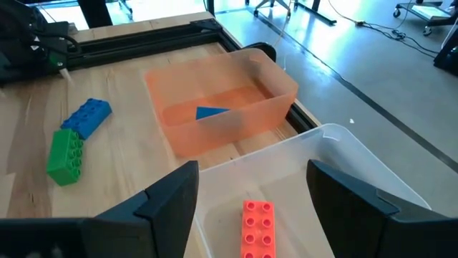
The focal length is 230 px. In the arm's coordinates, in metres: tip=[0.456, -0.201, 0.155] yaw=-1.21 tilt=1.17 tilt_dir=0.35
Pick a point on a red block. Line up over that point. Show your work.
Red block: at (255, 223)
Going straight down, the gripper lands: below the image
Offset right in the image: about 0.014 m
Offset up in the image: about 0.034 m
Image right, in the arm's axes = (cos(yaw), sin(yaw)) = (cos(-1.21), sin(-1.21)) = (0.353, -0.936)
Image up, in the arm's axes = (-sin(yaw), cos(yaw)) = (0.936, 0.353)
Move = offset right * image right + offset up * image up = 0.014 * (0.353, -0.936) + 0.034 * (0.936, 0.353) = (0.037, -0.001) m
Target = tip + move = (0.456, -0.201) + (0.037, -0.001) = (0.493, -0.202) m
Distance to move = sqrt(0.037^2 + (-0.001)^2) = 0.037 m
Lined up before moving (within 0.02 m)? 0.037 >= 0.02, so no
